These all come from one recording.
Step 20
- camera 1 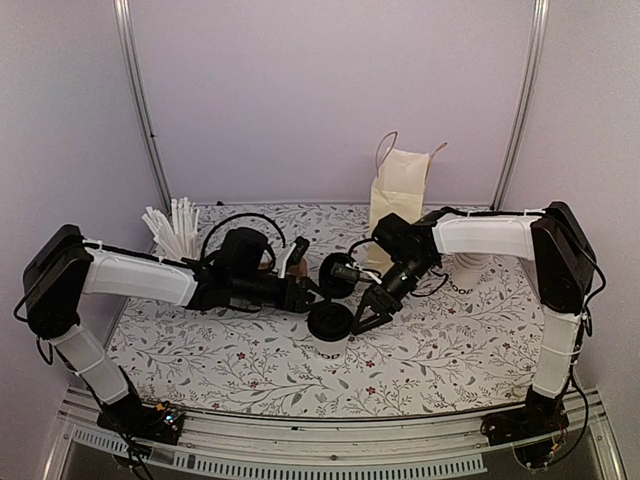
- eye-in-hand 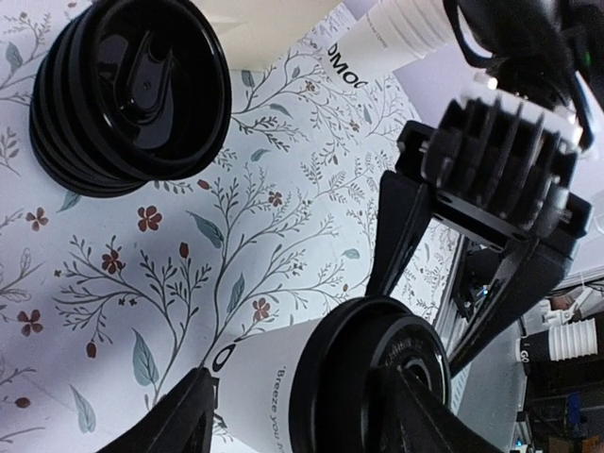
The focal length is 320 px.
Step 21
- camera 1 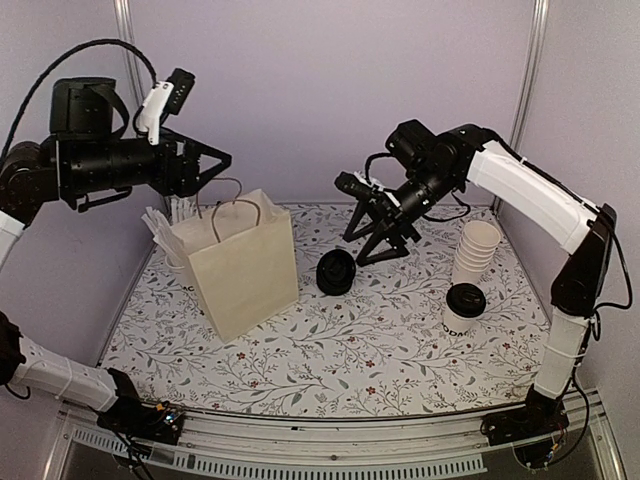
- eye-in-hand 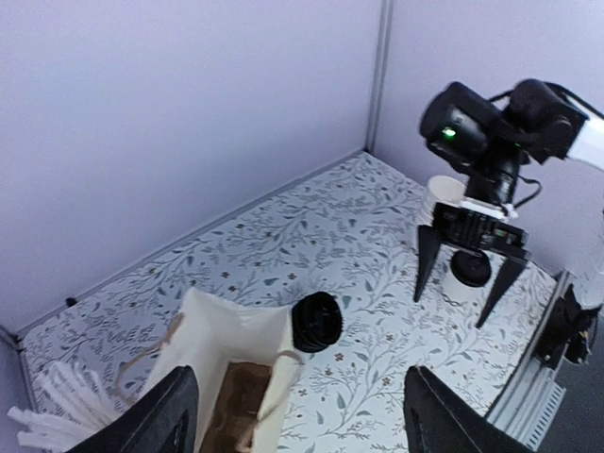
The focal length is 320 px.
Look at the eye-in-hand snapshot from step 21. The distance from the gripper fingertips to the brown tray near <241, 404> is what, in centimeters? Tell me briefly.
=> It measures 42.2 centimeters.
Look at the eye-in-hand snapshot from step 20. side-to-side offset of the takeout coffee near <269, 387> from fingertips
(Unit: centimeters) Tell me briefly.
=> Something like 1.2 centimeters to the left.
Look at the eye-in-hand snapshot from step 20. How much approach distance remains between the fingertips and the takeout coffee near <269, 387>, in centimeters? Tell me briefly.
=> The takeout coffee near <269, 387> is 1.2 centimeters ahead.
